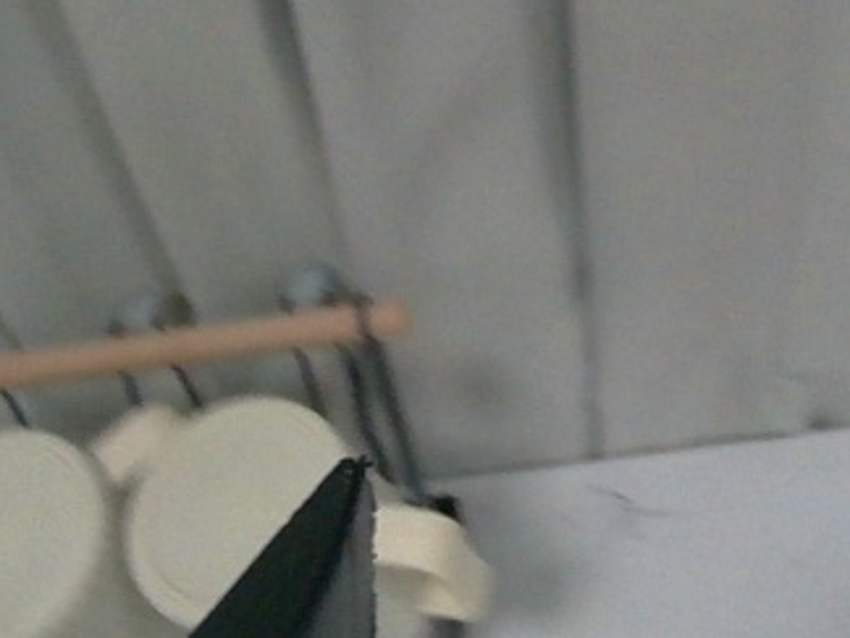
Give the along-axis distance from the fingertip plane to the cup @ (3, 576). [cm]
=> 14.5
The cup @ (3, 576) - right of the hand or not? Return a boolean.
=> false
